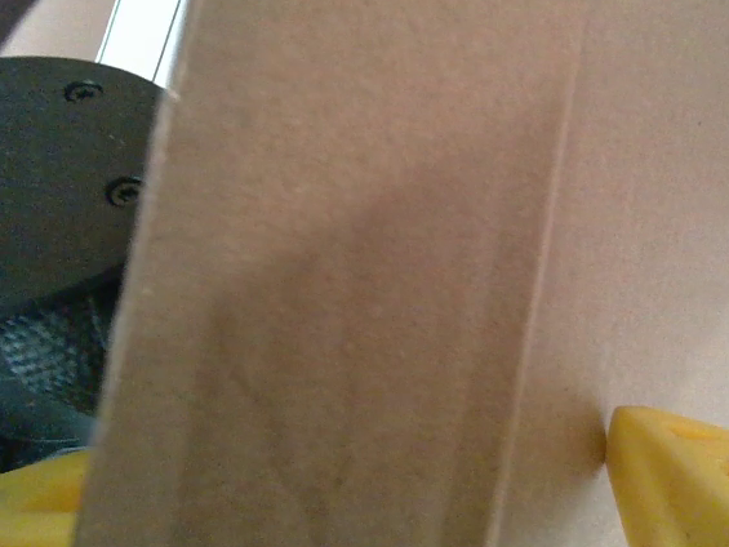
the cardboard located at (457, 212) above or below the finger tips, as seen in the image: Above.
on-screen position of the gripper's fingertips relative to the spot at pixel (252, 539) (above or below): Above.
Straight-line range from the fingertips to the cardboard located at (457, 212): 48 mm.
